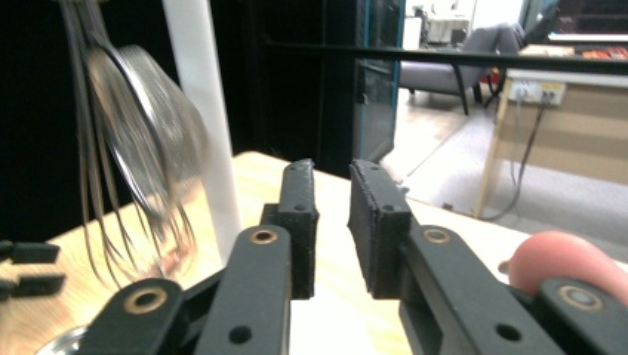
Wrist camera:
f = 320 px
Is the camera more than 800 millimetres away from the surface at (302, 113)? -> yes
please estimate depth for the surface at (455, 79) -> It's 290.3 centimetres away.
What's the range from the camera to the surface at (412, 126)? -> Around 280.5 centimetres.
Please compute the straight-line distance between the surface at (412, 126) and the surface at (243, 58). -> Just about 180.5 centimetres.
